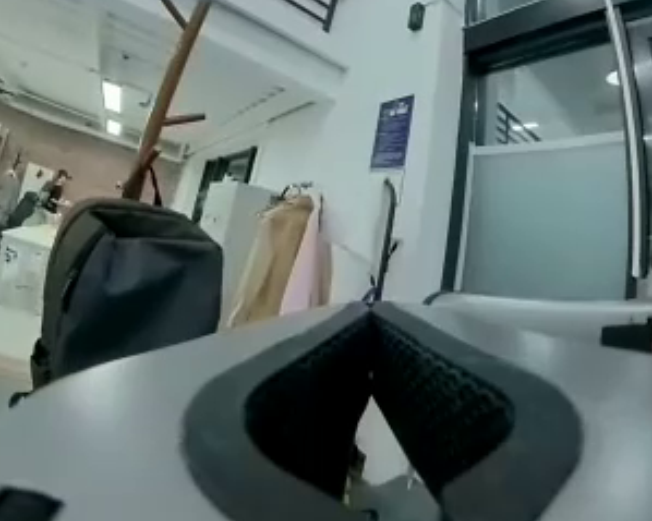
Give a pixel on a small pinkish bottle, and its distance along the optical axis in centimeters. not in the image
camera to the surface at (631, 64) distance pls 95.6 centimetres
Point to the backpack. (123, 282)
I want to know how far the surface at (629, 199) is from the camera. 103.6 centimetres
